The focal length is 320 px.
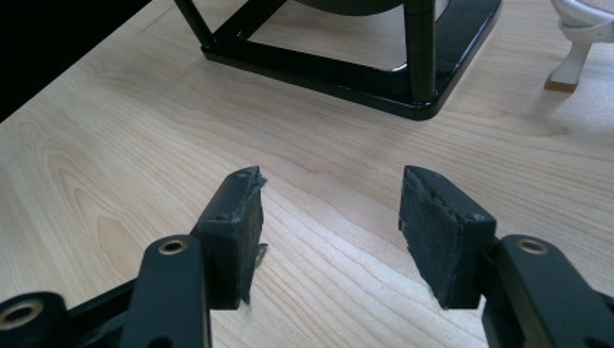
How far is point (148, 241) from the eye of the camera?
0.779 feet

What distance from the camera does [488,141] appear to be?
19.5cm

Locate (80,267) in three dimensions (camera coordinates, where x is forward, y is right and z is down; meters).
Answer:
(0.245, -0.177, 0.074)

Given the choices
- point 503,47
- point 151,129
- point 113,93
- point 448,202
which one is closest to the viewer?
point 448,202

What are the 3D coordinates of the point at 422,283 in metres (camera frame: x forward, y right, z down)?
(0.163, 0.060, 0.057)

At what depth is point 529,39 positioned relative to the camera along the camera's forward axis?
22.8 cm

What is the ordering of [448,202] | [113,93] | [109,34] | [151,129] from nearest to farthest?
[448,202] < [151,129] < [113,93] < [109,34]

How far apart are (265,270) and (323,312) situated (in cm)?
4.5

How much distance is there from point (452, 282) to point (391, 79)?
0.617 ft

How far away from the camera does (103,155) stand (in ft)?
1.043

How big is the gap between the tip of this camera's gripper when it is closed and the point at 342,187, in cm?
9.9

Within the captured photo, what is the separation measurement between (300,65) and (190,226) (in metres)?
0.163

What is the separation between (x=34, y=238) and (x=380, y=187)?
12.09 inches

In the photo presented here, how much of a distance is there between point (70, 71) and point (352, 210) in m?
0.493

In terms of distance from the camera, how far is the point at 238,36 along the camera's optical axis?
34.4 centimetres

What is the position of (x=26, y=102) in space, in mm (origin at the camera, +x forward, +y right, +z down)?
(483, -432, -110)

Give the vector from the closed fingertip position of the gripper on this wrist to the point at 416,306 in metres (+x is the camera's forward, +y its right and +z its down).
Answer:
(0.046, 0.047, 0.061)

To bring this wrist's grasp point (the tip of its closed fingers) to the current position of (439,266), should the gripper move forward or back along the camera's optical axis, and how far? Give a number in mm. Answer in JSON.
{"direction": "back", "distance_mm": 33}

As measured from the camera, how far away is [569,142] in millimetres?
179

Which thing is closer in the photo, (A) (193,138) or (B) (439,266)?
(B) (439,266)

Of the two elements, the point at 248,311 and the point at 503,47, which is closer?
the point at 248,311

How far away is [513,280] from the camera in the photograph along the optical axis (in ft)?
0.195

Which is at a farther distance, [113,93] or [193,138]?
[113,93]

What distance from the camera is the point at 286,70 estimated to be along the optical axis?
0.925 feet

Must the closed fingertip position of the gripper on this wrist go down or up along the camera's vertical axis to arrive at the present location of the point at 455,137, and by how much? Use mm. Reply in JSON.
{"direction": "up", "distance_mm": 30}

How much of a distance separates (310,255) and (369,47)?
0.192 m

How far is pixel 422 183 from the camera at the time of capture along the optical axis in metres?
0.088
